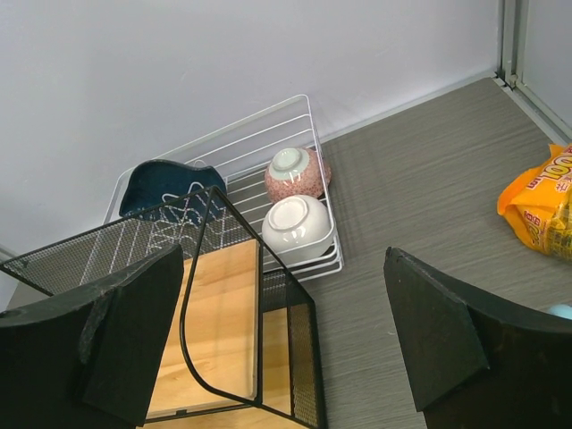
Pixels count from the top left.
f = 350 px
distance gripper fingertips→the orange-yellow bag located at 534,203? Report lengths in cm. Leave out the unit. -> 33.7
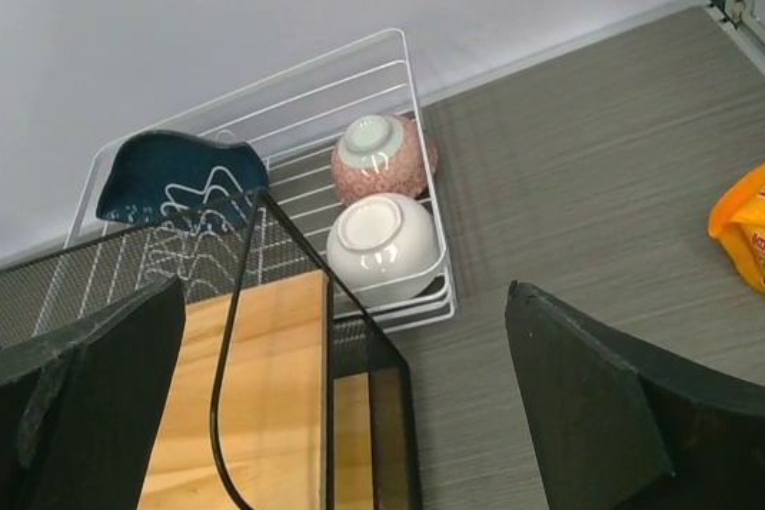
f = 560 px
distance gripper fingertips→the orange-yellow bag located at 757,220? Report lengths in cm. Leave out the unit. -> 34.6
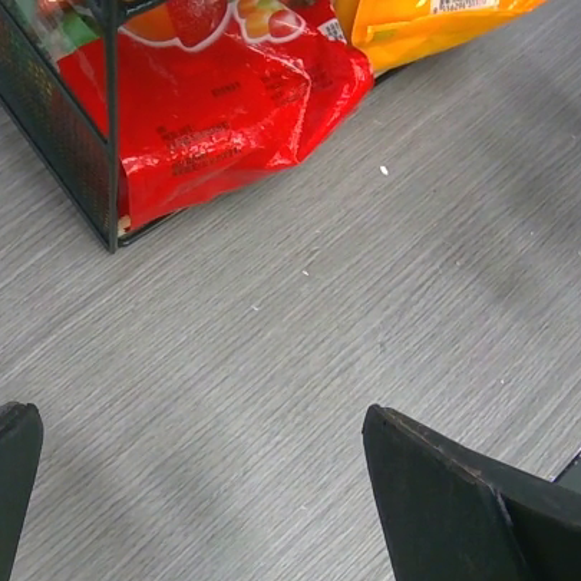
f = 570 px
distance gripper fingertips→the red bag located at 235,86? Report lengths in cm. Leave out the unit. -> 15.7
